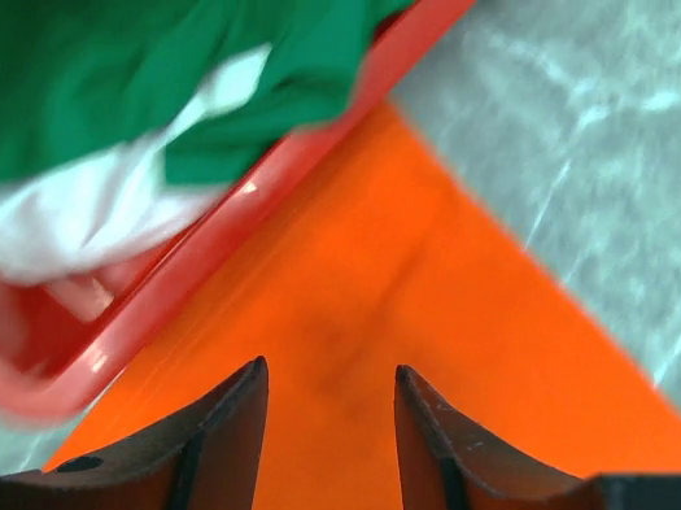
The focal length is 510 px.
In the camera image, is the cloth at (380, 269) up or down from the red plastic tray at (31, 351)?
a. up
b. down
a
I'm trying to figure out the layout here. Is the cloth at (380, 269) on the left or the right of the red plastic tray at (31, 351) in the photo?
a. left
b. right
b
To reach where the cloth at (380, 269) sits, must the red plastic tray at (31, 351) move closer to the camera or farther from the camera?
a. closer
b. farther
b
